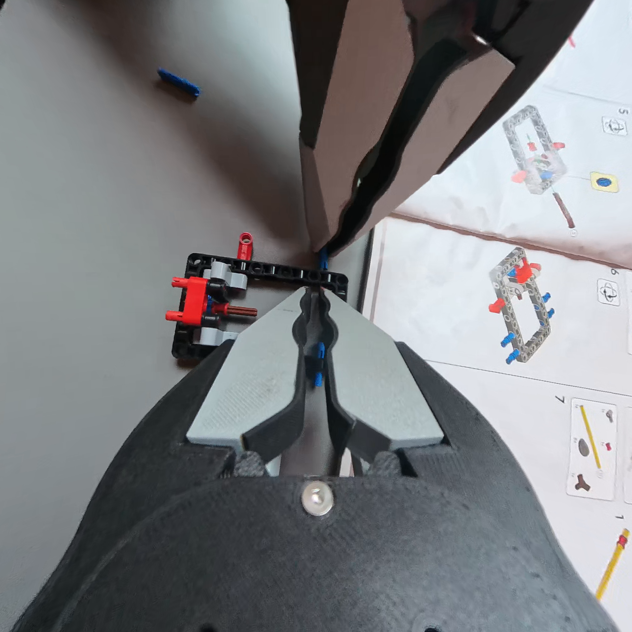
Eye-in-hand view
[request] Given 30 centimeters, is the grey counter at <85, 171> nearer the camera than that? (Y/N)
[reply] Y
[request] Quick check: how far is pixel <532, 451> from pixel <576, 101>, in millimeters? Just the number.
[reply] 243
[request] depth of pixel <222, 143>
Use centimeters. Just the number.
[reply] 16
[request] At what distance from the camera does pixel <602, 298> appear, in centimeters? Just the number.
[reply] 17
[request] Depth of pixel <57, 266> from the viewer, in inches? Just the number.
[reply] 6
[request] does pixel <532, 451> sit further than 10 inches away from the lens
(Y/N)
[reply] N
